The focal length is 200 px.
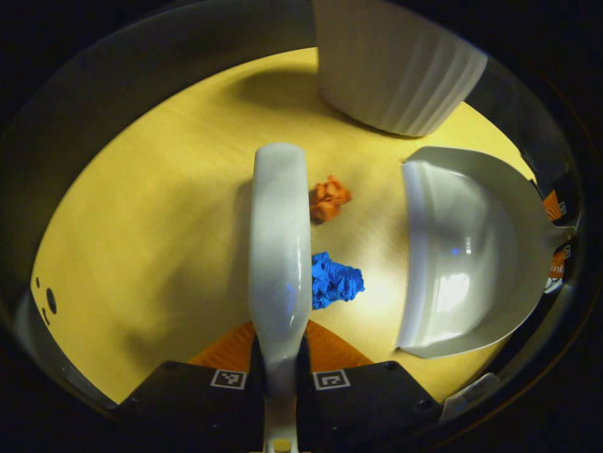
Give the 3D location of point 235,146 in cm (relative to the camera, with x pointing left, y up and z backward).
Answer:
(6.1, 8.8, -17.0)

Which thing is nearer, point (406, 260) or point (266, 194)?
point (266, 194)

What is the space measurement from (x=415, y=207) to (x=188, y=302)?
224 millimetres

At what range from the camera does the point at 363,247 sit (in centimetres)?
16.2

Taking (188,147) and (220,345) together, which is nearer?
(220,345)

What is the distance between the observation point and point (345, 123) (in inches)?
7.67

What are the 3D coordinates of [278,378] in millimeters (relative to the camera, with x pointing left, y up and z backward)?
(9, -95, -80)

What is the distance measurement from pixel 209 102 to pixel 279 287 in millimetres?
246

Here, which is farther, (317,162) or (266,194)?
(317,162)

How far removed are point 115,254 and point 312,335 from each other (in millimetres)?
183

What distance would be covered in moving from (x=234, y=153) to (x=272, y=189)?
92 mm

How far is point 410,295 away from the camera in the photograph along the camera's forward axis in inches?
6.11

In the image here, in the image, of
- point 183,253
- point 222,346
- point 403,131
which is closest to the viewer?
point 222,346

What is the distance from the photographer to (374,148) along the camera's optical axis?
7.51 inches

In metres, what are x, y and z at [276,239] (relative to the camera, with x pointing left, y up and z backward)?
(0.012, -0.007, -0.101)

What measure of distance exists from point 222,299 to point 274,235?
78mm

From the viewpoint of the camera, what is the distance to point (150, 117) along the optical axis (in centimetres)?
17.2

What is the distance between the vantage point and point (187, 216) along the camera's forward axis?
0.142m

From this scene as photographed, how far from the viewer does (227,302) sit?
0.435 feet

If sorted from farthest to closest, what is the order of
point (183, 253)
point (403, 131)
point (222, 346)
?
point (403, 131)
point (183, 253)
point (222, 346)

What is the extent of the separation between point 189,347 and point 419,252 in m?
0.222

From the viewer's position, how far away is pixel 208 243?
14.0cm

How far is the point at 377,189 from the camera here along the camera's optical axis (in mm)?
178
